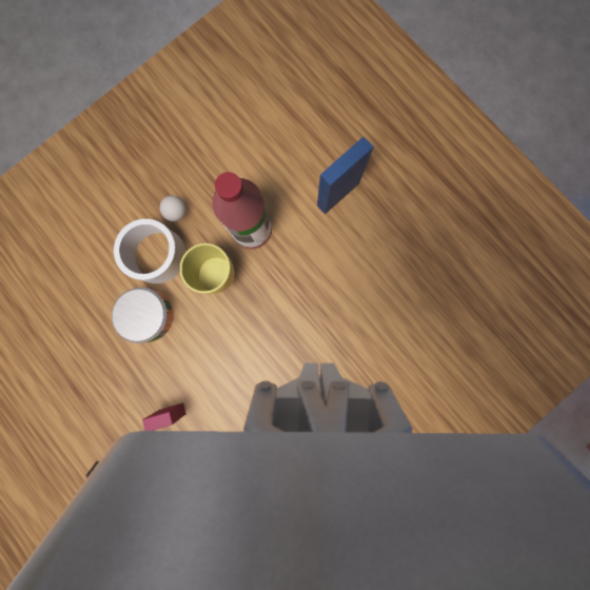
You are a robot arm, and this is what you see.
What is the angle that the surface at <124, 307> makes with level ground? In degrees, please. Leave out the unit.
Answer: 0
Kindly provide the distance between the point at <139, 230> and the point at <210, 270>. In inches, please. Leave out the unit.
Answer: 4.9
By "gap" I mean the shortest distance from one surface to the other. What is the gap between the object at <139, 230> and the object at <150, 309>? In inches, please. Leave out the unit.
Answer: 0.4
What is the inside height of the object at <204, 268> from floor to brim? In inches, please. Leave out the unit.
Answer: 2.4
